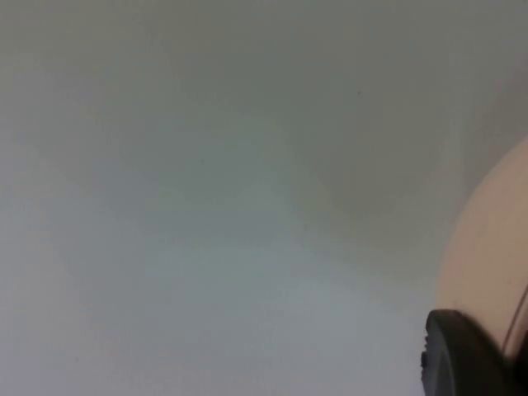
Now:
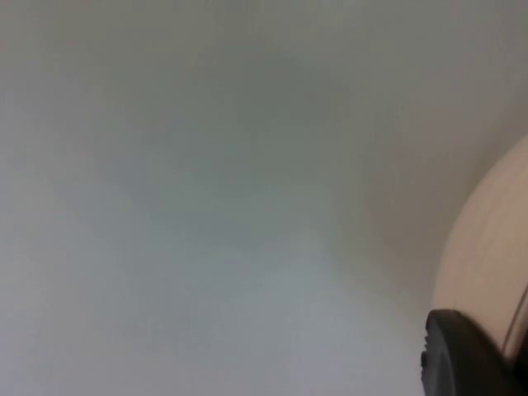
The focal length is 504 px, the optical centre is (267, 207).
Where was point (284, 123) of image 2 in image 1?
[53, 11]
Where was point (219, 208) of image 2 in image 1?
[9, 106]
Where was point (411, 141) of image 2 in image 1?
[183, 11]
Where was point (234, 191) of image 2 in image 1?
[21, 87]
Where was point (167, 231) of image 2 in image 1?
out of view
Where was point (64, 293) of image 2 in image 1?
out of view
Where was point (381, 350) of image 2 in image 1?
[202, 221]
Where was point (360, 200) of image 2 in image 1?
[147, 78]
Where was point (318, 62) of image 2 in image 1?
out of view
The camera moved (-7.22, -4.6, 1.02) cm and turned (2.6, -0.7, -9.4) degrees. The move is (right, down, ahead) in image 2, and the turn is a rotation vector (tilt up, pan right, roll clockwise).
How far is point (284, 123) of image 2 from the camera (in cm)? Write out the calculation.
Match in image 1: (53, 11)
Lens distortion: small
Without the rotation = (53, 11) rotated by (-2.6, 0.7, 9.4) degrees = (96, 7)
Disparity in x = 96 - 284 = -188 px
Pixels from centre = 96 - 267 = -171 px
Depth = (focal length · move right - pixels from centre · move ahead) / disparity = (504 · (-7.22) - (-171) · 1.02) / (-188) = (-3638.88 - (-174.42)) / (-188) = -3464.46 / (-188) = 18.4 cm
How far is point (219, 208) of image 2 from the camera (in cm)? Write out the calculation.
Match in image 1: (9, 106)
Lens distortion: small
Without the rotation = (9, 106) rotated by (-2.6, 0.7, 9.4) degrees = (37, 91)
Disparity in x = 37 - 219 = -182 px
Pixels from centre = 37 - 267 = -230 px
Depth = (focal length · move right - pixels from centre · move ahead) / disparity = (504 · (-7.22) - (-230) · 1.02) / (-182) = (-3638.88 - (-234.6)) / (-182) = -3404.28 / (-182) = 18.7 cm
